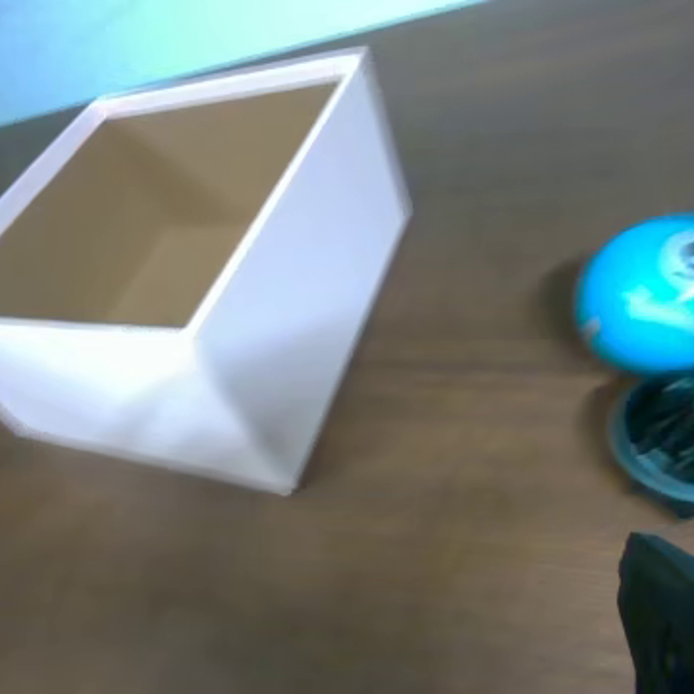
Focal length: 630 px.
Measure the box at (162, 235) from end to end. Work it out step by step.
Physical size ≈ 22.3 cm
Endpoints: (75, 446), (230, 74)
Apparent size = √((230 - 75)² + (446 - 74)²) = 403 px
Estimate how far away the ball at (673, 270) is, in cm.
22.5
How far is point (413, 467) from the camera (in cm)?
26.4
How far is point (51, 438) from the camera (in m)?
0.36
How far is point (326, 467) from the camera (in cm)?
28.0
